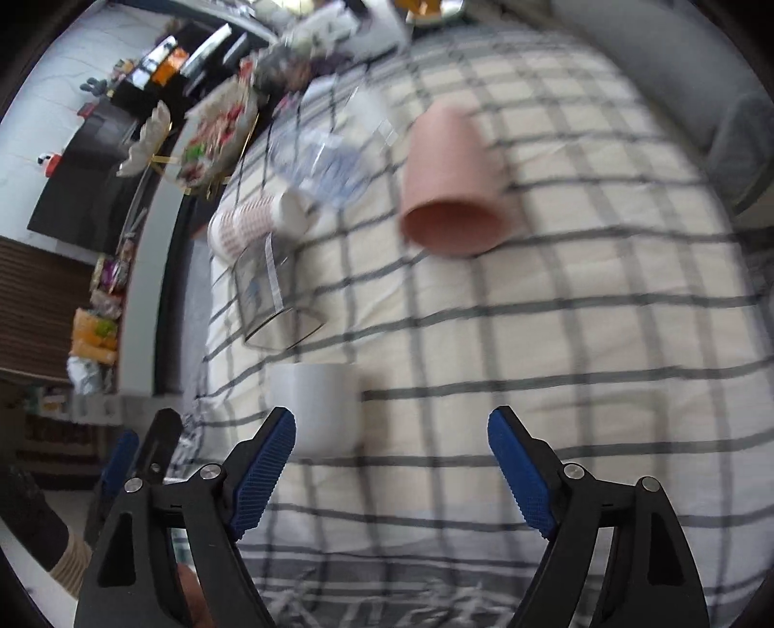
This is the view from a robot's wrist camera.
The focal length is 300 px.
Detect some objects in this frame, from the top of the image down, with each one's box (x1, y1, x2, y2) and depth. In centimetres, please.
1. white cup: [346, 86, 408, 146]; 22.9 cm
2. pink cup: [400, 103, 515, 256]; 19.0 cm
3. clear plastic cup: [269, 129, 371, 209]; 21.5 cm
4. white patterned paper cup: [234, 189, 308, 250]; 24.7 cm
5. pink cup: [208, 190, 308, 266]; 25.6 cm
6. white patterned paper cup: [208, 209, 245, 266]; 26.0 cm
7. clear glass cup: [232, 234, 325, 352]; 21.5 cm
8. white cup: [268, 363, 362, 459]; 17.9 cm

